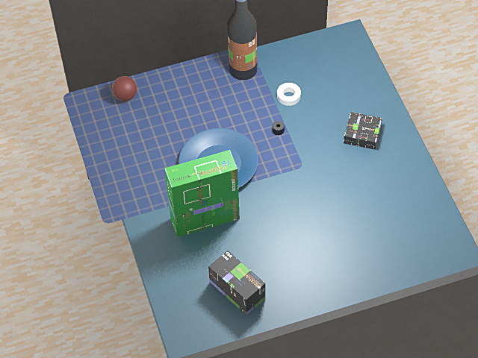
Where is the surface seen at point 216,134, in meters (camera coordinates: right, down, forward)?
(-0.059, -0.115, 3.203)

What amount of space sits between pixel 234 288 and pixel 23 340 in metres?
1.112

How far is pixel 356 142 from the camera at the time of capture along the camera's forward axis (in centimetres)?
317.9

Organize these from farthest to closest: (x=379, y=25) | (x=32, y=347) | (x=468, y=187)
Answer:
(x=379, y=25) > (x=468, y=187) > (x=32, y=347)

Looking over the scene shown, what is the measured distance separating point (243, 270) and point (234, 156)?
38.8 cm

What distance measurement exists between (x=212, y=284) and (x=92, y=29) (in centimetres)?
93.7

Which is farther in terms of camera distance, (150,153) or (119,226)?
(119,226)

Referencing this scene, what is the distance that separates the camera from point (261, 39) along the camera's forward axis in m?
3.784

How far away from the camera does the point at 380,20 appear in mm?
4443

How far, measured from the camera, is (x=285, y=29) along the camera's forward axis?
12.417ft

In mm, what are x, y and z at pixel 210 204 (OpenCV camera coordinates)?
(-68, 62, 2978)

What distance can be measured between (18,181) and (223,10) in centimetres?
96.7

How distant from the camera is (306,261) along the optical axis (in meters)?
3.001

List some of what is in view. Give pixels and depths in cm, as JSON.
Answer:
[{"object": "box", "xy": [237, 283], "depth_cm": 288.3}, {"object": "ball", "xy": [124, 88], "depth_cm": 323.8}]

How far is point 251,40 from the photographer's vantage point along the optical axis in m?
3.199

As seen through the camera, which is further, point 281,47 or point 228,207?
point 281,47

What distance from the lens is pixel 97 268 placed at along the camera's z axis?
388.8 centimetres

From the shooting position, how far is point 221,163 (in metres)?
2.900
